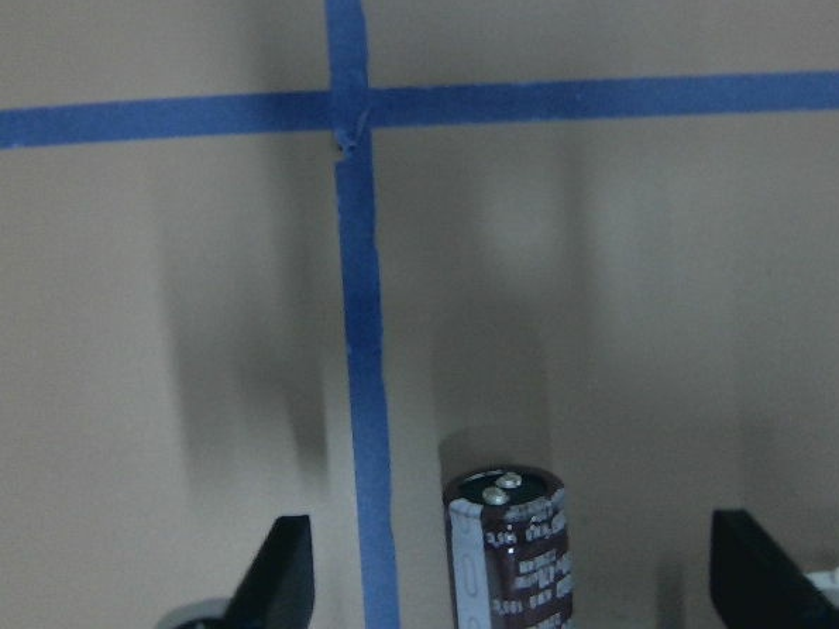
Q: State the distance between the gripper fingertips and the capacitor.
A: 0.5 in
